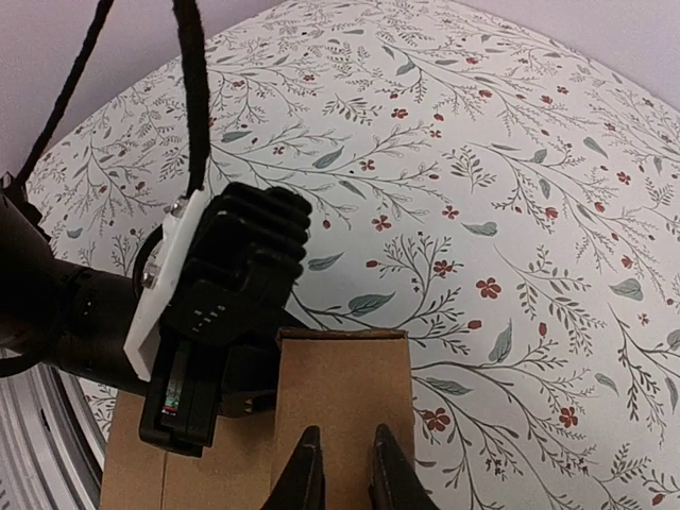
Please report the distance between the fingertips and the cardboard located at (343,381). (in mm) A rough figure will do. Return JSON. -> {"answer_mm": 34}
